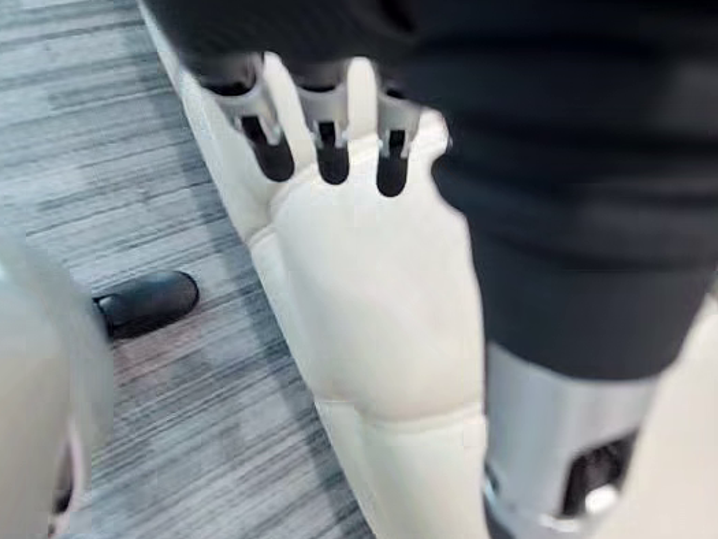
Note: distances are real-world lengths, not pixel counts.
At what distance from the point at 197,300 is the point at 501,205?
591 millimetres

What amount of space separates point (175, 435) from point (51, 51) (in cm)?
54.8

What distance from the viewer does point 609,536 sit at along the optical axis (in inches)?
10.33

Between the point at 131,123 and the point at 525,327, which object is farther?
the point at 131,123

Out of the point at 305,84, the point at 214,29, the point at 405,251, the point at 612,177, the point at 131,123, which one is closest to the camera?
the point at 612,177

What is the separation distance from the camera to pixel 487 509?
0.264 feet

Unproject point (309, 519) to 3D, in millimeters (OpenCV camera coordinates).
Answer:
(-69, 354, 600)

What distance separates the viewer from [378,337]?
266 millimetres

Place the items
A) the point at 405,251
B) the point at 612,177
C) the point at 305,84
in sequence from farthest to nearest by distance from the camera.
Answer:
1. the point at 405,251
2. the point at 305,84
3. the point at 612,177

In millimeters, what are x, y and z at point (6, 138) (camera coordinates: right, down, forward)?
(-453, -169, 558)

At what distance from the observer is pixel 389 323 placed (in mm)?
263

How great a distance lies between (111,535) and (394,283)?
534 millimetres

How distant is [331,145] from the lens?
16.4 centimetres

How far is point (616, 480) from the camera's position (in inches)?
2.66

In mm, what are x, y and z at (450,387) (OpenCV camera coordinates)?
(59, 76, 262)

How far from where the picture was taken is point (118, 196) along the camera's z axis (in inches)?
22.98

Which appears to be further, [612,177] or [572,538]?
[572,538]

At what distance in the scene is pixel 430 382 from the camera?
263 mm

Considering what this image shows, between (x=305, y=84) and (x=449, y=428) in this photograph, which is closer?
(x=305, y=84)

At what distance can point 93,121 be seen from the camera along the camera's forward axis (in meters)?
0.587

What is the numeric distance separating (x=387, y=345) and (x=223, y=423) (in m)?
0.413

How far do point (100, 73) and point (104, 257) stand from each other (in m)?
0.262

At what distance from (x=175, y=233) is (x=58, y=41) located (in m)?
0.306
